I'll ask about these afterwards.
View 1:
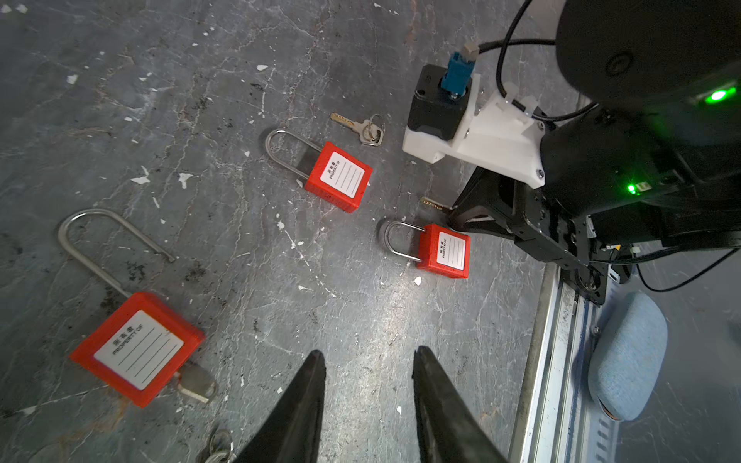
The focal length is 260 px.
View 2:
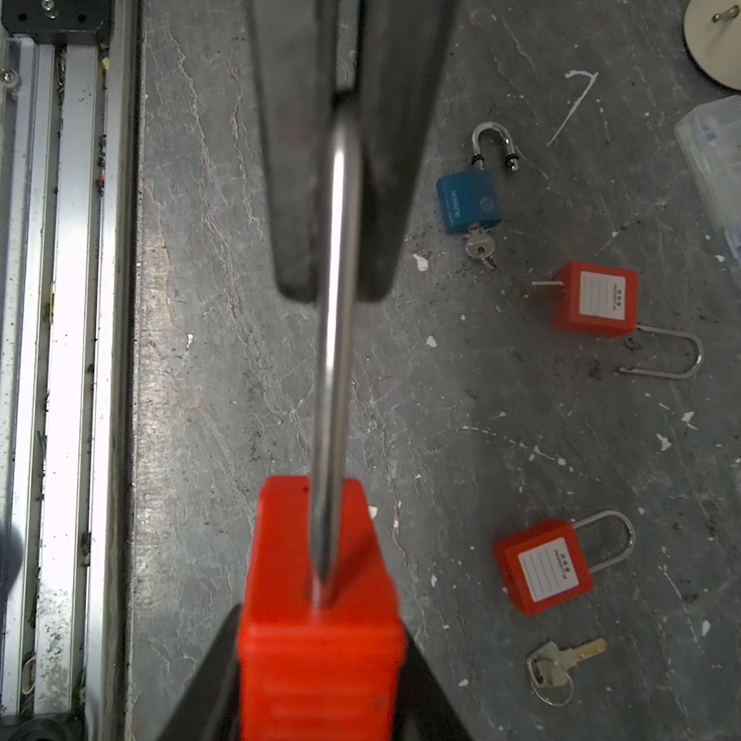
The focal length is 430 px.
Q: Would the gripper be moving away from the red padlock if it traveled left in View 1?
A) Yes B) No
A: B
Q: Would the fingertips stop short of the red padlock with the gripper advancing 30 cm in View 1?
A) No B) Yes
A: A
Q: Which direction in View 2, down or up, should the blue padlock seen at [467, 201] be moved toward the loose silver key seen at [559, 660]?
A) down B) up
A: A
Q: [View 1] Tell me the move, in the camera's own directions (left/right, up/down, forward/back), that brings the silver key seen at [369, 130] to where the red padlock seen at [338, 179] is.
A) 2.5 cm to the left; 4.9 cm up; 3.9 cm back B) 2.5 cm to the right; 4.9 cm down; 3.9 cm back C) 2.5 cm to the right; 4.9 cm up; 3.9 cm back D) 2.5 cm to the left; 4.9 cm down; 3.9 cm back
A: D
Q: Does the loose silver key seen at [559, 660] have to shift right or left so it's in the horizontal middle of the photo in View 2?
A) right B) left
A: B
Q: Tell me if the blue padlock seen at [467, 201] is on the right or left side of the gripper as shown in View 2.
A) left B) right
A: B
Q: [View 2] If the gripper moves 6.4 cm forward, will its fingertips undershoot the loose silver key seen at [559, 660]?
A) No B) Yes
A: B
